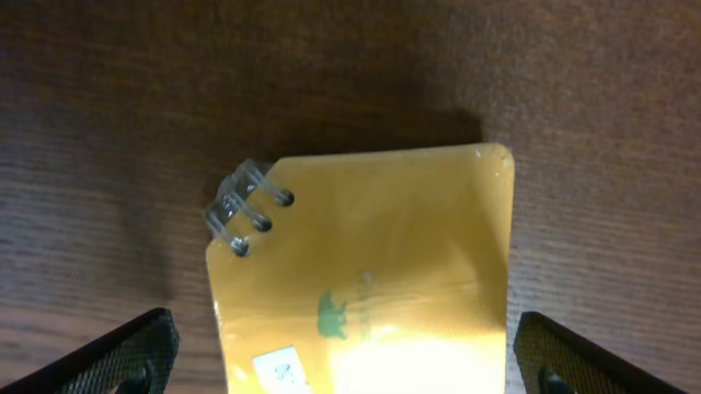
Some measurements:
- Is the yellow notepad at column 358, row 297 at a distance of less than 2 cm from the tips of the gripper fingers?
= yep
